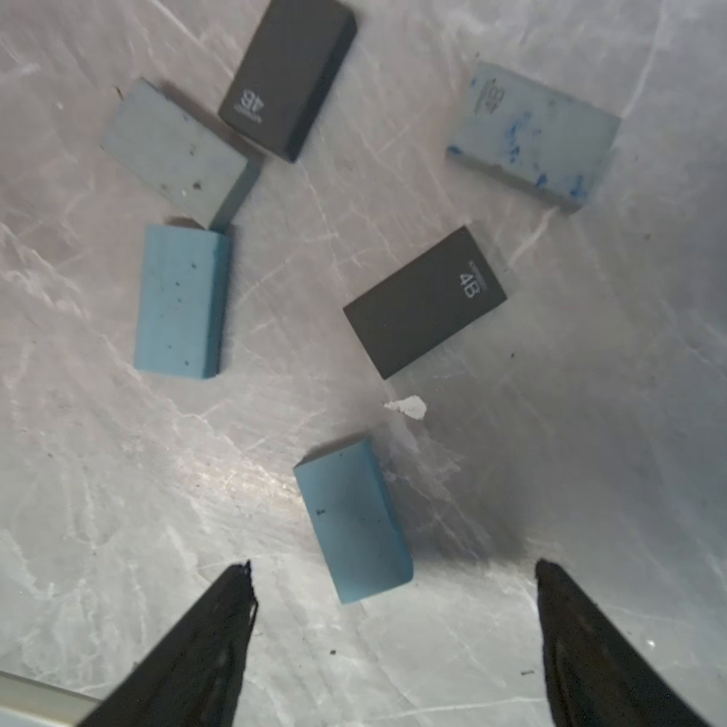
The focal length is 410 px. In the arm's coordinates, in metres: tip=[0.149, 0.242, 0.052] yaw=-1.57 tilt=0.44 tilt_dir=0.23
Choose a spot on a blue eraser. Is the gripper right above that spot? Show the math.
Blue eraser: at (340, 478)
Where the gripper would land: (408, 512)
Error right in the picture: about -0.021 m
Error up in the picture: about 0.013 m
Picture right, in the arm's axes = (cos(yaw), sin(yaw)) = (cos(-1.57), sin(-1.57)) = (0.001, -1.000)
Picture up, in the arm's axes = (-sin(yaw), cos(yaw)) = (1.000, 0.001)
Move = error right * picture right + error up * picture up = -0.021 * (0.001, -1.000) + 0.013 * (1.000, 0.001) = (0.013, 0.021) m
Goal = tip + move = (0.149, 0.242) + (0.013, 0.021) = (0.162, 0.263) m
Length of the move = sqrt(0.013^2 + 0.021^2) = 0.025 m
Lined up (within 0.02 m)? 0.025 >= 0.02, so no
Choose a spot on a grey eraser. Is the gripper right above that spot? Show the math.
Grey eraser: at (529, 134)
Where the gripper would land: (408, 512)
Error right in the picture: about 0.035 m
Error up in the picture: about 0.110 m
Picture right, in the arm's axes = (cos(yaw), sin(yaw)) = (cos(-1.57), sin(-1.57)) = (0.001, -1.000)
Picture up, in the arm's axes = (-sin(yaw), cos(yaw)) = (1.000, 0.001)
Move = error right * picture right + error up * picture up = 0.035 * (0.001, -1.000) + 0.110 * (1.000, 0.001) = (0.110, -0.035) m
Goal = tip + move = (0.149, 0.242) + (0.110, -0.035) = (0.259, 0.207) m
Length of the move = sqrt(0.110^2 + (-0.035)^2) = 0.115 m
Lined up (within 0.02 m)? 0.115 >= 0.02, so no
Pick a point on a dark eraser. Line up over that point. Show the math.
Dark eraser: at (444, 289)
Where the gripper would land: (408, 512)
Error right in the picture: about 0.011 m
Error up in the picture: about 0.068 m
Picture right, in the arm's axes = (cos(yaw), sin(yaw)) = (cos(-1.57), sin(-1.57)) = (0.001, -1.000)
Picture up, in the arm's axes = (-sin(yaw), cos(yaw)) = (1.000, 0.001)
Move = error right * picture right + error up * picture up = 0.011 * (0.001, -1.000) + 0.068 * (1.000, 0.001) = (0.068, -0.011) m
Goal = tip + move = (0.149, 0.242) + (0.068, -0.011) = (0.217, 0.231) m
Length of the move = sqrt(0.068^2 + (-0.011)^2) = 0.069 m
Lined up to begin with (within 0.02 m)? 0.069 >= 0.02, so no
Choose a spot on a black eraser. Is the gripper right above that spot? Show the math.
Black eraser: at (303, 36)
Where the gripper would land: (408, 512)
Error right in the picture: about -0.032 m
Error up in the picture: about 0.139 m
Picture right, in the arm's axes = (cos(yaw), sin(yaw)) = (cos(-1.57), sin(-1.57)) = (0.001, -1.000)
Picture up, in the arm's axes = (-sin(yaw), cos(yaw)) = (1.000, 0.001)
Move = error right * picture right + error up * picture up = -0.032 * (0.001, -1.000) + 0.139 * (1.000, 0.001) = (0.139, 0.032) m
Goal = tip + move = (0.149, 0.242) + (0.139, 0.032) = (0.288, 0.274) m
Length of the move = sqrt(0.139^2 + 0.032^2) = 0.143 m
Lined up (within 0.02 m)? 0.143 >= 0.02, so no
